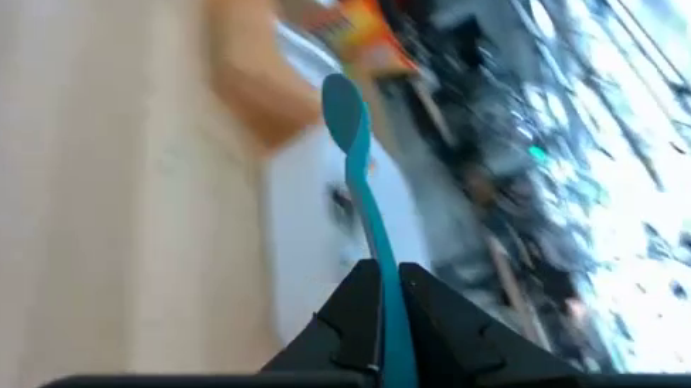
Prompt: Work out how far the point at 323,155 is from the camera's viewpoint.
a: 0.35 meters
b: 0.55 meters
c: 0.23 meters
Response: a

Prompt: For my depth test, please say which of the point at 640,0 and the point at 217,19 is the farther object.
a: the point at 217,19
b: the point at 640,0
Response: b

Prompt: What is the depth value of the point at 661,37?
a: 2.12 meters
b: 3.44 meters
Response: b

Prompt: What depth does the camera see the point at 472,44 at?
a: 6.18 meters
b: 2.83 meters
c: 4.18 meters
d: 9.12 meters
Response: c

Prompt: If I'm looking through this camera, how far away is the point at 289,387?
a: 0.07 meters
b: 0.01 meters
c: 0.02 meters
d: 0.03 meters
Response: d

Prompt: How far is the point at 323,155 located from the point at 640,0?
a: 4.22 meters
b: 2.34 meters
c: 13.68 meters
d: 7.60 meters
Response: a

